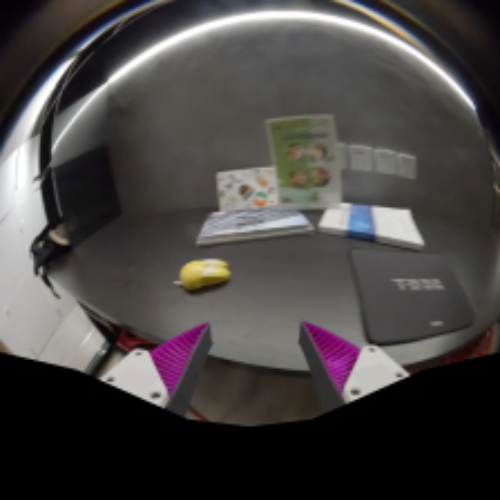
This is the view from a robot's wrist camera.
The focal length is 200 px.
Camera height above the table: 23 centimeters
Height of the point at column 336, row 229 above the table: 2 centimeters
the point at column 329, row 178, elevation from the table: 12 centimeters
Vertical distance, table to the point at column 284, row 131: 27 centimeters
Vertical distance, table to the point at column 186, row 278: 3 centimeters
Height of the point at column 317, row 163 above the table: 17 centimeters
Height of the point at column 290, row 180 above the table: 11 centimeters
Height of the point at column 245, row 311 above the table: 0 centimeters
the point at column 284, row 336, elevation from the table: 0 centimeters
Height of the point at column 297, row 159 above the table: 18 centimeters
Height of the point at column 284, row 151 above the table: 21 centimeters
